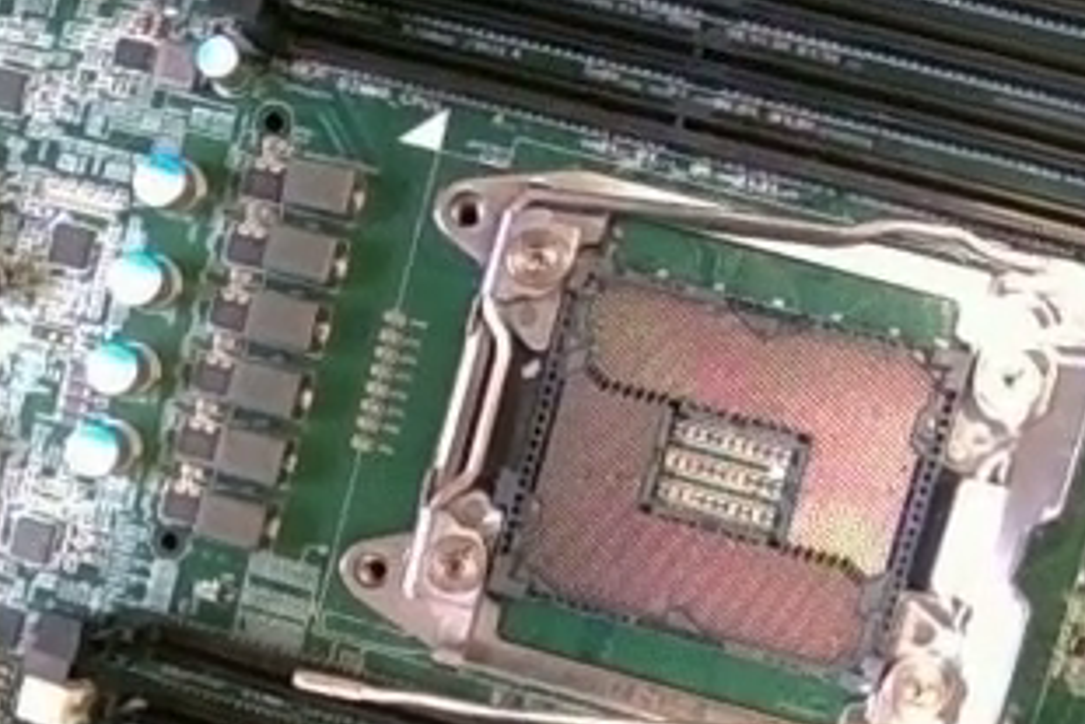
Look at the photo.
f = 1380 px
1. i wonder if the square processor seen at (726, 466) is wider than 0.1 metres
no
